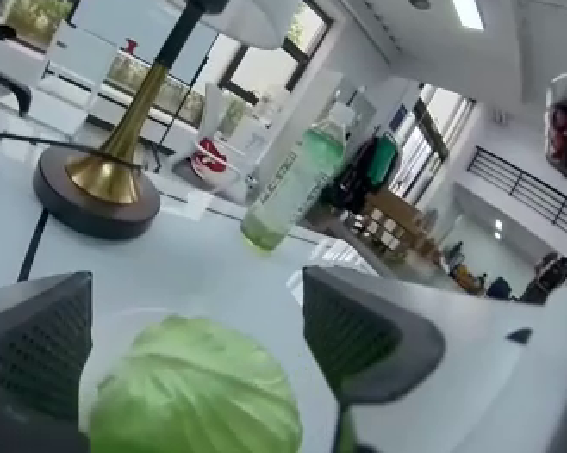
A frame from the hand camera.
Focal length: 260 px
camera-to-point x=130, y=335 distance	0.15 metres
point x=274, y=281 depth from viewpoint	0.33 metres
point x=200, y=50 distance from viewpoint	1.77 metres
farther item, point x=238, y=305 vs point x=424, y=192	Point x=424, y=192
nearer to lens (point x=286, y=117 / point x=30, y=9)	Point x=30, y=9
